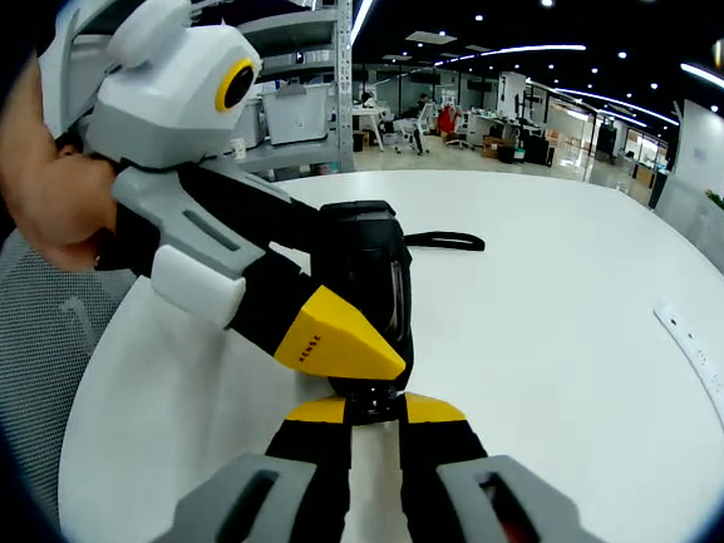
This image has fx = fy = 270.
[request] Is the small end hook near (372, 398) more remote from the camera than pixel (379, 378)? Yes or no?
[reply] yes
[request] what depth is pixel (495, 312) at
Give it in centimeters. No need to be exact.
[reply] approximately 18 cm
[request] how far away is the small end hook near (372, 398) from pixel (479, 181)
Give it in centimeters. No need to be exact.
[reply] approximately 45 cm
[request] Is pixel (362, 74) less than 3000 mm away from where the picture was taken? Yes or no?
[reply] no
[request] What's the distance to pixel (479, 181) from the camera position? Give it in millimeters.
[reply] approximately 438 mm
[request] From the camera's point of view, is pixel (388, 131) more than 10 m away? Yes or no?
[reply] no
